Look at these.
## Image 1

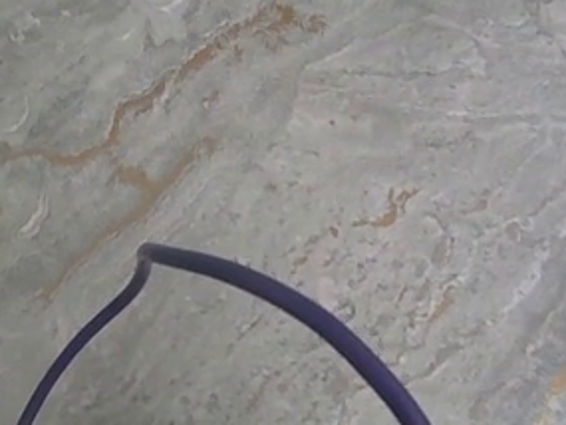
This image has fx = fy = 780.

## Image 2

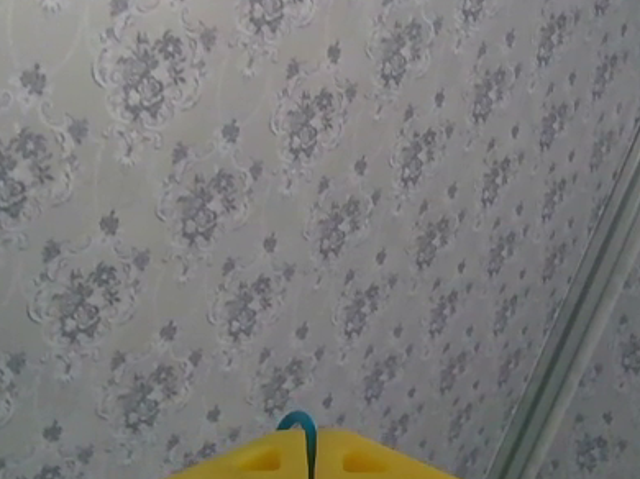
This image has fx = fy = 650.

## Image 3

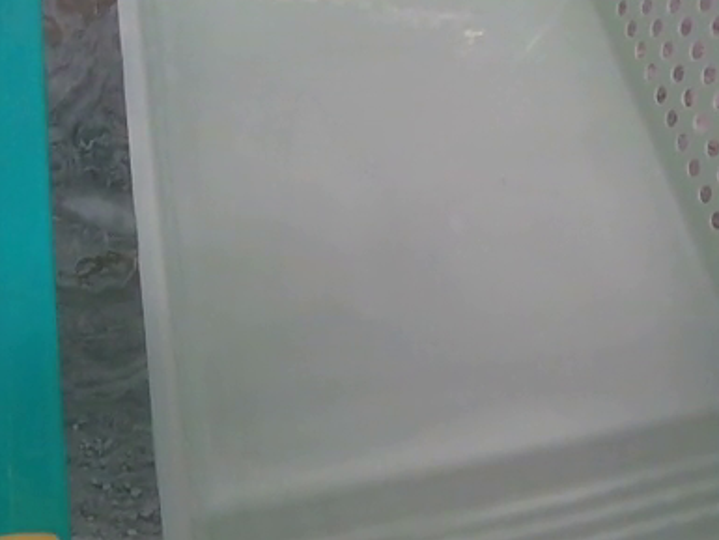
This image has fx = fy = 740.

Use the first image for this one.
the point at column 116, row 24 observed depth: 16.3 cm
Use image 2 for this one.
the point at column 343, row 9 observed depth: 39.4 cm
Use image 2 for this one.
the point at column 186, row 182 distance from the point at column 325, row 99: 10.9 cm
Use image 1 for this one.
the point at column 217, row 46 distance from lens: 16.7 cm
